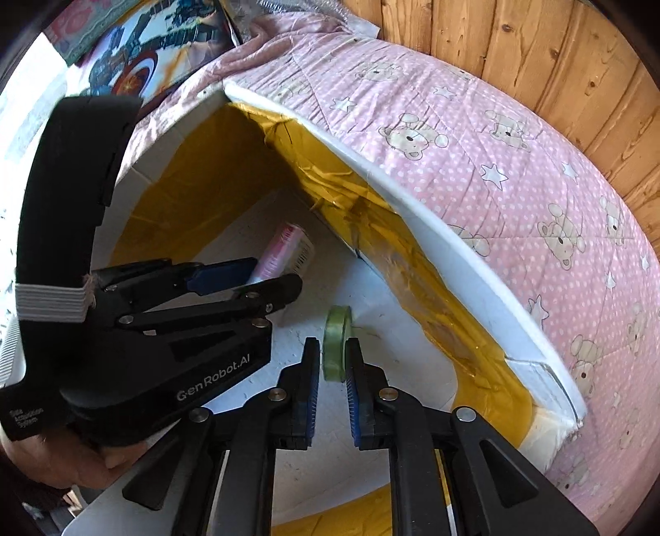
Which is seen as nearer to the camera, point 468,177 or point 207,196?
point 207,196

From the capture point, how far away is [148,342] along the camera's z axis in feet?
0.224

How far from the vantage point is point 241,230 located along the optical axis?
20.8cm

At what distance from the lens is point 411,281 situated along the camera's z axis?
119mm

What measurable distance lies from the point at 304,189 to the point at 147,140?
354 mm

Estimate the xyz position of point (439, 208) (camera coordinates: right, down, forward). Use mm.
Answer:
(90, -58, 189)

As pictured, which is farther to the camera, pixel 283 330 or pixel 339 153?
pixel 283 330

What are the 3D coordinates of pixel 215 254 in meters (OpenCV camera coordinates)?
(-0.100, -0.022, 0.207)

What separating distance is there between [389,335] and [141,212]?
0.188m

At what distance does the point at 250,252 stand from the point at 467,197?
0.623 feet

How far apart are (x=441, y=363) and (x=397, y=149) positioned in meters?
0.187

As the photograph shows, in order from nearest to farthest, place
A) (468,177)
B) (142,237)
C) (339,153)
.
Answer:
1. (339,153)
2. (142,237)
3. (468,177)

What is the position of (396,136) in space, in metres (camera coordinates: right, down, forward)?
(0.064, -0.139, 0.213)

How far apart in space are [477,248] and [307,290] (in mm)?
138

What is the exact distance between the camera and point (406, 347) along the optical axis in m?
0.165

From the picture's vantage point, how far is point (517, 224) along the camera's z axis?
0.173m

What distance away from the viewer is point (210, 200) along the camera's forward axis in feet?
0.540

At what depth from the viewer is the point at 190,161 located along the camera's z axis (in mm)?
128

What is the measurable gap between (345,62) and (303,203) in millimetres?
249

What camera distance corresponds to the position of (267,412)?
65 millimetres

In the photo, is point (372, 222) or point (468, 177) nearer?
point (372, 222)

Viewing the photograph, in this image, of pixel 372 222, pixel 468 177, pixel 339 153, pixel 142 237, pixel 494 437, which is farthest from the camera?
pixel 468 177

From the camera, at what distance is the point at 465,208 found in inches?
7.30
